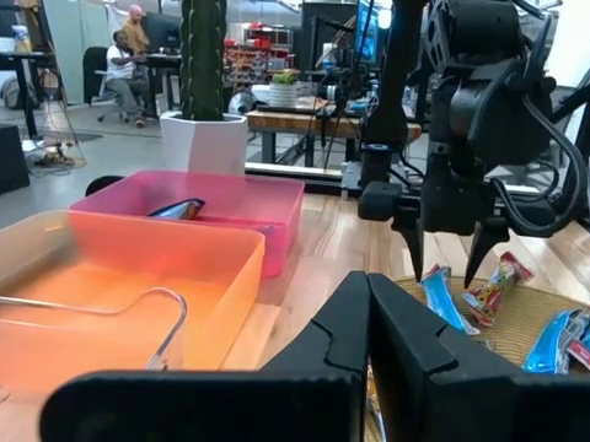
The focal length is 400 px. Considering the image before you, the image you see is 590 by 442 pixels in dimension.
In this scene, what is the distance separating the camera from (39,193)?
3314 millimetres

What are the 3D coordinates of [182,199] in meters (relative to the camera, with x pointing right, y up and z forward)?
(-0.173, 0.033, 0.641)

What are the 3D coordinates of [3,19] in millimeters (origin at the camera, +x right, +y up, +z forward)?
(-2588, 1805, 3840)

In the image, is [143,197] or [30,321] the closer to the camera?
[30,321]

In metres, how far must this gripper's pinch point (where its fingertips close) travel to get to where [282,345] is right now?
0.266

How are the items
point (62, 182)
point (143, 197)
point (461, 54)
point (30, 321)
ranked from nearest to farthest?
1. point (461, 54)
2. point (30, 321)
3. point (143, 197)
4. point (62, 182)

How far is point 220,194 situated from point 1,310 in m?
0.307

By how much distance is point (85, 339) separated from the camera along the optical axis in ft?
0.903

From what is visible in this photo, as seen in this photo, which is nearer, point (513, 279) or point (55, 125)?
point (513, 279)

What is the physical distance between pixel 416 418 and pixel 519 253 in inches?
22.31

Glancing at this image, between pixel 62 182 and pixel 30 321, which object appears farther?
pixel 62 182

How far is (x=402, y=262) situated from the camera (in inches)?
20.17

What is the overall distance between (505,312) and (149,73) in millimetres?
4748

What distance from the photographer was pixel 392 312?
7.6 cm

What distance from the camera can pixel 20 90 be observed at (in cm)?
411.9

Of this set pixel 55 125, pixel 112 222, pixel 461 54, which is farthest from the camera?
pixel 55 125

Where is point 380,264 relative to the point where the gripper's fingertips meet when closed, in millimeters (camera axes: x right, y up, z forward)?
(89, -36, 396)

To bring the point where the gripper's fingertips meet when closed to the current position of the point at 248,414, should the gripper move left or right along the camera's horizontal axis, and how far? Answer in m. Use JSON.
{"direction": "left", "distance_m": 0.026}

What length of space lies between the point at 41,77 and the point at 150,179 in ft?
14.615

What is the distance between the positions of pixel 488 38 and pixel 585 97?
411mm

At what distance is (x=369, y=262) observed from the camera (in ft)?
1.674

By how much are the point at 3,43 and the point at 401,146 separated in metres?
4.509

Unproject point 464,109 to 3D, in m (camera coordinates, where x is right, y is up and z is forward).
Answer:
(0.135, 0.089, 0.307)

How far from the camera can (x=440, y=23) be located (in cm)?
33.7

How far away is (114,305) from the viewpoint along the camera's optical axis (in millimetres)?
415

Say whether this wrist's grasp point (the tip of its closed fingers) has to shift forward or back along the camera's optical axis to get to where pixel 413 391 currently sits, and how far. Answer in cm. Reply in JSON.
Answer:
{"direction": "back", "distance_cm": 4.5}

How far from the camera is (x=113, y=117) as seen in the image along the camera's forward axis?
4868 millimetres
